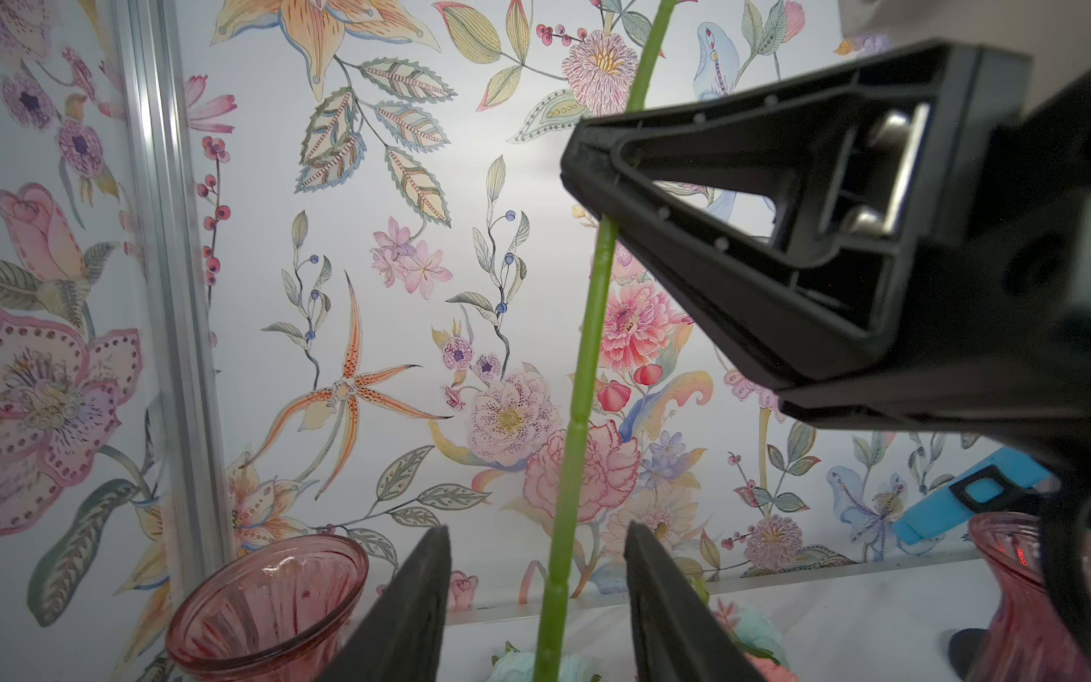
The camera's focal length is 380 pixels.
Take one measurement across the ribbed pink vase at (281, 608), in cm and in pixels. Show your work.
Real size ≈ 9.5 cm
Edges: (178, 608), (352, 608)
Size in the image = 352 - 178 = 174 px
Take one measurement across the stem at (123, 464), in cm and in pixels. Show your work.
Real size ≈ 6.7 cm
Edges: (105, 445), (151, 493)
Size in the image = √((151 - 105)² + (493 - 445)²) = 66 px
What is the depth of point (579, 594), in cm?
52.3
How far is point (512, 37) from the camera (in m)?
0.440
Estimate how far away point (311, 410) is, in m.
0.457
